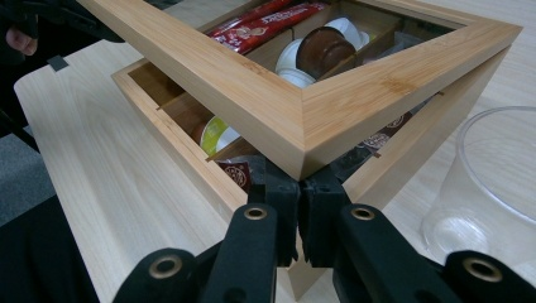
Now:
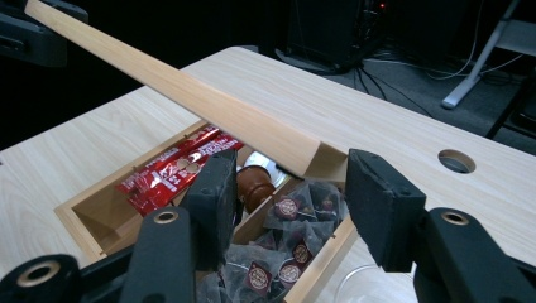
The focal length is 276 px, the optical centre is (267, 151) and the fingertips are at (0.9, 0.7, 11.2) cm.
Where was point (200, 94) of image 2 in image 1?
out of view
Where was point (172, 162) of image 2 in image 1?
[232, 30]
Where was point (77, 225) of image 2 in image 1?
[133, 86]
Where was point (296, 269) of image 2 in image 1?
[385, 136]
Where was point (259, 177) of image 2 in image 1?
[333, 36]
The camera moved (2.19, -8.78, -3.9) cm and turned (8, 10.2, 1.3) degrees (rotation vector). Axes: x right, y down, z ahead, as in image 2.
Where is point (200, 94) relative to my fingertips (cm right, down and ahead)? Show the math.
Match in image 1: out of view, so can't triangulate
Estimated depth: about 9.6 cm
Right of the camera = (x - centre x) * depth / focal length = (200 - 267) * 9.6 / 276 = -2.3 cm
Down from the camera = (y - centre y) * depth / focal length = (94 - 151) * 9.6 / 276 = -2.0 cm
Offset = (right, down, depth) - fingertips = (-2.3, -2.0, 9.6) - (0.9, 0.7, 11.2) = (-3.2, -2.7, -1.6) cm
Is that point where the fingertips would close? no
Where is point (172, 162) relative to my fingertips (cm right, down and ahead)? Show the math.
Match in image 1: (232, 30)
Lens distortion: small
With the camera's turn undone = (232, 30) rotated by (-8, -10.2, -1.3) degrees = (181, 71)
Parallax in y = 71 - 162 = -91 px
Pixels from centre = 71 - 151 = -80 px
Depth = (focal length * move down - pixels from centre * move ahead) / parallax = (276 * (-8.78) - (-80) * (-3.9)) / (-91) = (-2423.28 - 312) / (-91) = -2735.28 / (-91) = 30.1 cm
Right of the camera = (x - centre x) * depth / focal length = (172 - 267) * 30.1 / 276 = -10.4 cm
Down from the camera = (y - centre y) * depth / focal length = (162 - 151) * 30.1 / 276 = 1.2 cm
Offset = (right, down, depth) - fingertips = (-10.4, 1.2, 30.1) - (0.9, 0.7, 11.2) = (-11.3, 0.5, 18.9) cm
Is that point where the fingertips would close? no
